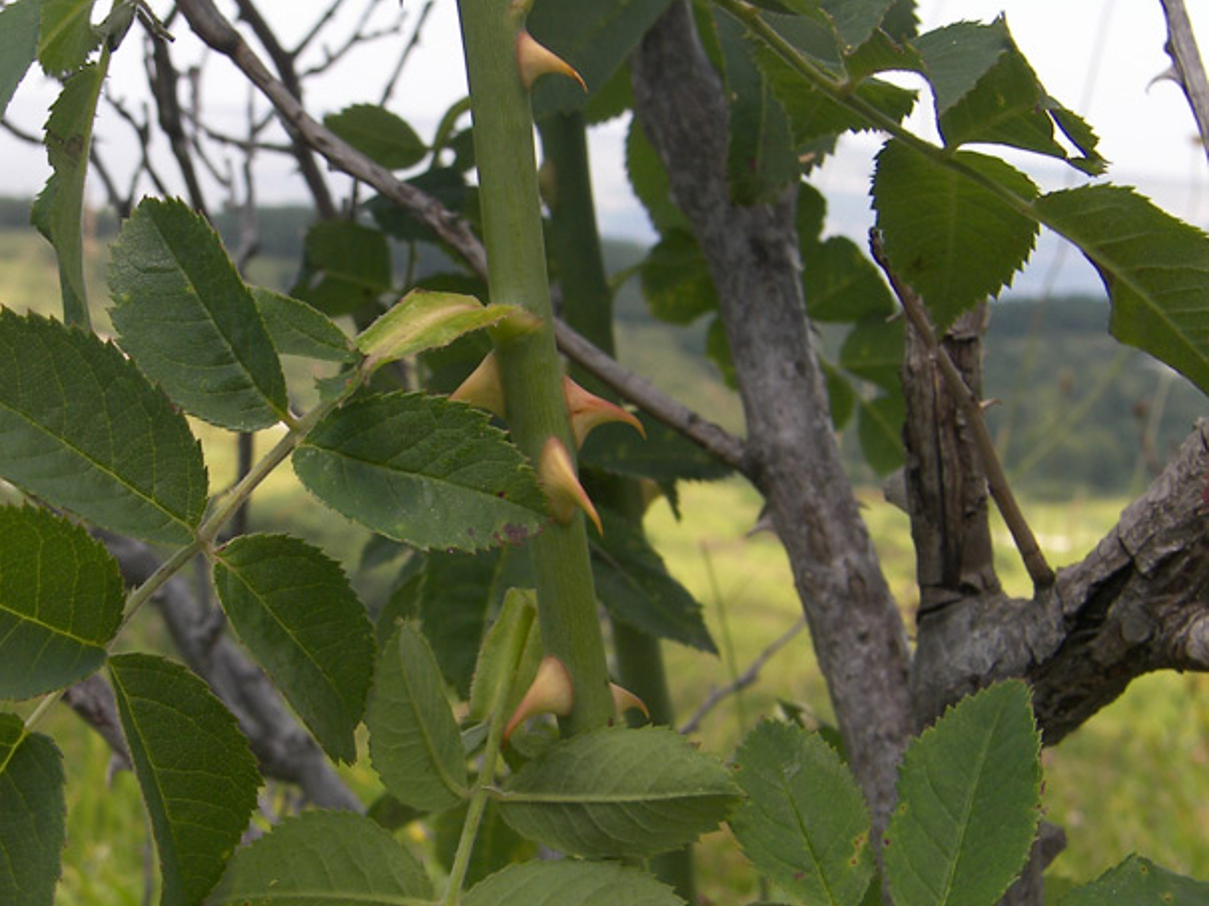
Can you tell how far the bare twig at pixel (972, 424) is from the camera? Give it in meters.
0.313m.
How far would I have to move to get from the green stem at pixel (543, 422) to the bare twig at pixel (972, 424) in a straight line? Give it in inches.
3.4in.
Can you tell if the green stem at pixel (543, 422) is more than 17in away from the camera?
Nope.
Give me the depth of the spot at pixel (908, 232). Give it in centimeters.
28.1cm.
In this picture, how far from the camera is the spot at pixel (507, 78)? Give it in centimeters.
24.8cm.
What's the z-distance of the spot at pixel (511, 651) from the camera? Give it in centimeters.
25.9cm.
